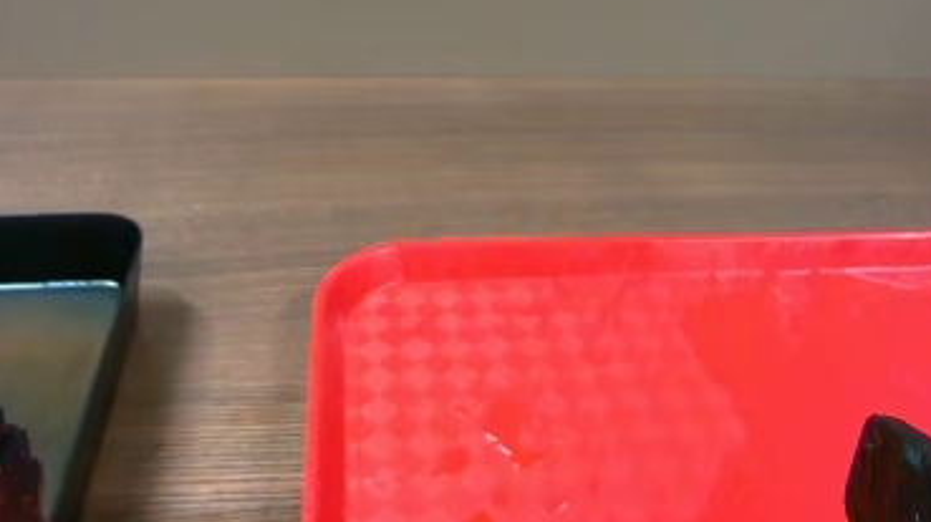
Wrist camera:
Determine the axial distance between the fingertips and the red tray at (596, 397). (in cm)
19.4 cm
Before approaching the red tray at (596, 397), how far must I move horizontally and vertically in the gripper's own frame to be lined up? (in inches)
2.5 in to the right, then 6.3 in down
